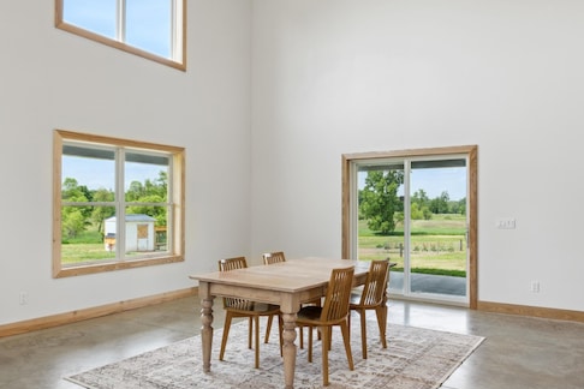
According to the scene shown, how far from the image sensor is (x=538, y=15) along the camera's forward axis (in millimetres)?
5500

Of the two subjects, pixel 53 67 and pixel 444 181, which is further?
pixel 444 181

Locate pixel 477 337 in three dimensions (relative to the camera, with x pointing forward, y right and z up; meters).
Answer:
(4.45, 1.84, -1.42)

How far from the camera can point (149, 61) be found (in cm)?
605

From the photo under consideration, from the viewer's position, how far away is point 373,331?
4598 millimetres

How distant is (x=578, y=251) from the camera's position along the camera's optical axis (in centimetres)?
518

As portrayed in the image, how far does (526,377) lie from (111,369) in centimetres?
321

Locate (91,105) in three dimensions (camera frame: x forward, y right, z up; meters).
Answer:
(5.33, -2.35, 1.05)

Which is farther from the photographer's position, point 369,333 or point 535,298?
point 535,298

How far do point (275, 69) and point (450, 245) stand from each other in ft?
12.9

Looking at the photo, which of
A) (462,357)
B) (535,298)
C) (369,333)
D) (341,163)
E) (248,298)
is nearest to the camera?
(248,298)

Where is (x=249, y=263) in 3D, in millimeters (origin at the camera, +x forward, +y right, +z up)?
(7618, -724, -1173)

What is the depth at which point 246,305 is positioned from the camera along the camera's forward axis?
3616 mm

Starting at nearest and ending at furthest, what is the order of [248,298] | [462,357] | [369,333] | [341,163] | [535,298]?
[248,298]
[462,357]
[369,333]
[535,298]
[341,163]

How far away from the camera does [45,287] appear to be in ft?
15.8

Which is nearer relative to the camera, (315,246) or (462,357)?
(462,357)

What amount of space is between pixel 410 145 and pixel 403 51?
1339mm

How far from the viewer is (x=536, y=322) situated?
511 centimetres

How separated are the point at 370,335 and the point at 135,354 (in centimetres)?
223

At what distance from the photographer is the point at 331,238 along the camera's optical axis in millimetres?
6839

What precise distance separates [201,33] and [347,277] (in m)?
4.99

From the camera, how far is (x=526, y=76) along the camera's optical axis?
5.54 metres

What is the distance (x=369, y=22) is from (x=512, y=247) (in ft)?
12.2
